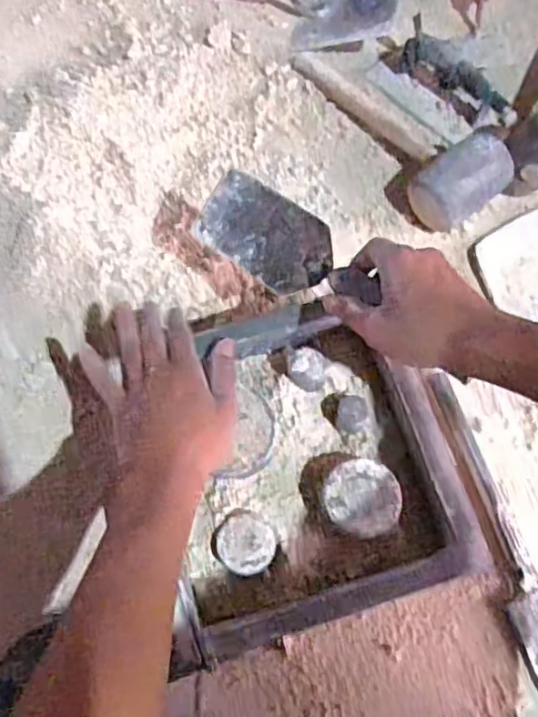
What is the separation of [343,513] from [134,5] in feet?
2.163

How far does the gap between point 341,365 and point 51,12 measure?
0.576 metres

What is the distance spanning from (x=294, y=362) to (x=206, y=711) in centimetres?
30.9

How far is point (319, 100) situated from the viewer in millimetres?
748

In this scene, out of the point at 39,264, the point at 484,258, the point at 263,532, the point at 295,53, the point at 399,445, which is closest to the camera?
the point at 263,532

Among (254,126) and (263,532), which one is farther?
(254,126)

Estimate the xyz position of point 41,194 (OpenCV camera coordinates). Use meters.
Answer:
(-0.233, -0.168, 0.656)

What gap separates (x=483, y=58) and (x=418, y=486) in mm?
500

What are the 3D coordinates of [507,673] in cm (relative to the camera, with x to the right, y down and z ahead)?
(21.2, 28.1, 56.8)

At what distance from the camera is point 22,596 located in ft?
1.894

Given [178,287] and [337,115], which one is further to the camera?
[337,115]

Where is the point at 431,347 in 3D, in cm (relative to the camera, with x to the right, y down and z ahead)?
(10.2, -0.7, 40.6)

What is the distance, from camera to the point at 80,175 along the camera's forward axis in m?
0.687

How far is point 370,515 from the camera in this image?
48.4 cm

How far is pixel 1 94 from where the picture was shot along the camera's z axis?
2.406ft

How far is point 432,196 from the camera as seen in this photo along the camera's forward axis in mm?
642

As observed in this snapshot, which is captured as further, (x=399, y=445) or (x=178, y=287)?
(x=178, y=287)

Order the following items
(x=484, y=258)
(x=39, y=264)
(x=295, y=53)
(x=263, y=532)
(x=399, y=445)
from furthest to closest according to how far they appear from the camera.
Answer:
1. (x=295, y=53)
2. (x=484, y=258)
3. (x=39, y=264)
4. (x=399, y=445)
5. (x=263, y=532)

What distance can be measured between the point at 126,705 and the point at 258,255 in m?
0.348

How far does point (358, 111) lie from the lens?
732 millimetres

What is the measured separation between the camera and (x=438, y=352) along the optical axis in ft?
1.324

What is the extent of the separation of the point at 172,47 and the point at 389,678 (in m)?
0.709

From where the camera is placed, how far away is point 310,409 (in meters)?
0.532
